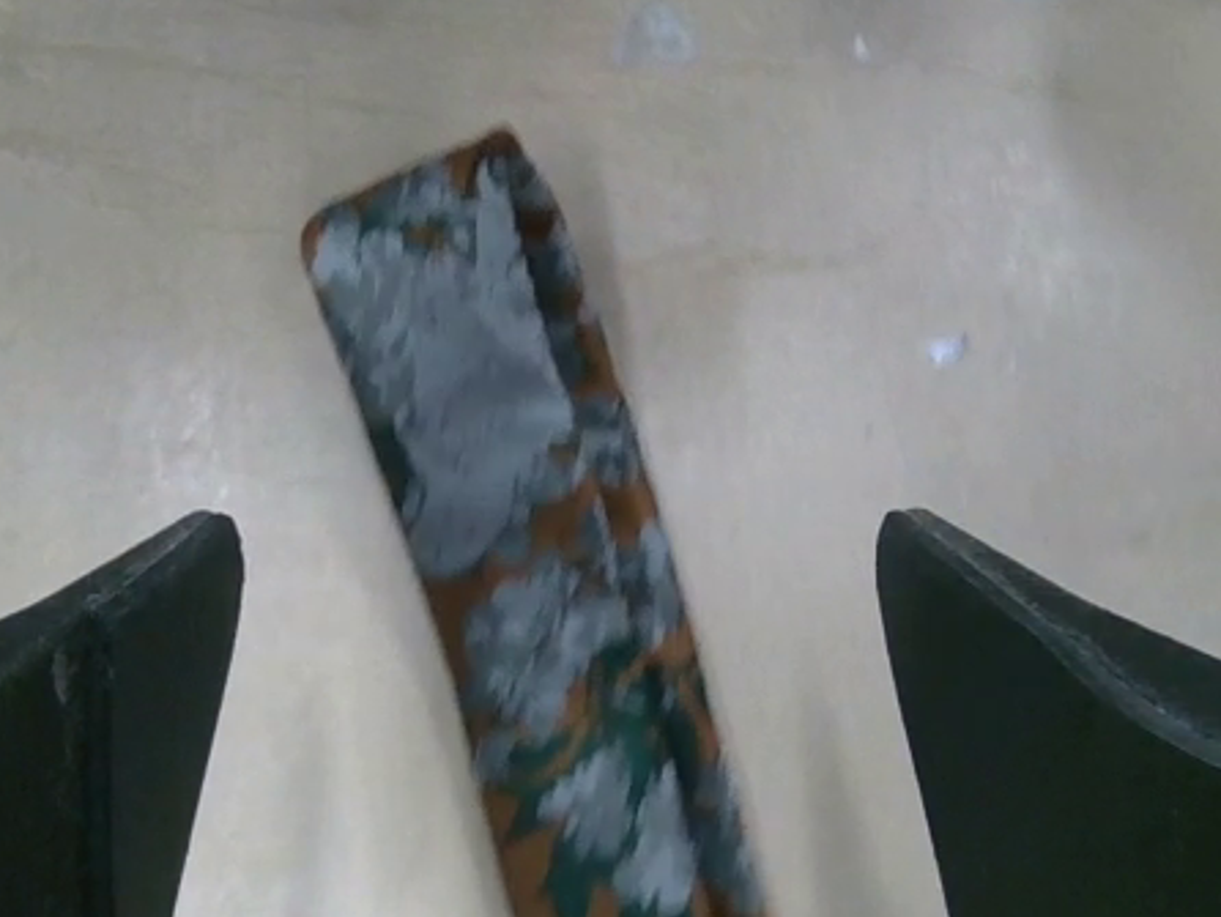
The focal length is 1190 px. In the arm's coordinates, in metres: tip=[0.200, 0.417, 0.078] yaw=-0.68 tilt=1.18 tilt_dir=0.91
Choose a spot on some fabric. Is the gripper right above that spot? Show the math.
Fabric: pixel (439, 255)
Where the gripper would land: (573, 582)
Offset right in the image: about -0.019 m
Offset up in the image: about 0.048 m
Image right, in the arm's axes = (cos(yaw), sin(yaw)) = (cos(-0.68), sin(-0.68)) = (0.778, -0.629)
Image up, in the arm's axes = (-sin(yaw), cos(yaw)) = (0.629, 0.778)
Move = offset right * image right + offset up * image up = -0.019 * (0.778, -0.629) + 0.048 * (0.629, 0.778) = (0.015, 0.049) m
New position = tip + move = (0.200, 0.417) + (0.015, 0.049) = (0.215, 0.466) m
Length of the move = sqrt(0.015^2 + 0.049^2) = 0.051 m
Lined up (within 0.02 m)? 0.051 >= 0.02, so no
